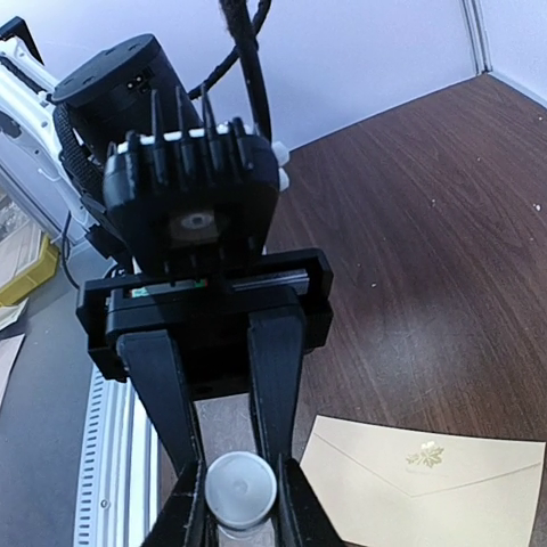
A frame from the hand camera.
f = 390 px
### Which side of the image centre has room free of the gold maple-leaf seal, right or left? Answer in JSON.
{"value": "left"}

### If the arms must not cross, with one working from the image's left and the other from its right, which object goes to the left arm, the gold maple-leaf seal or the white cap at pixel (239,481)? Answer in JSON.
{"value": "the white cap"}

### Assuming identical actual sizes, which would cover more pixels: the gold maple-leaf seal or the white cap at pixel (239,481)? Answer in JSON.
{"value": "the white cap"}

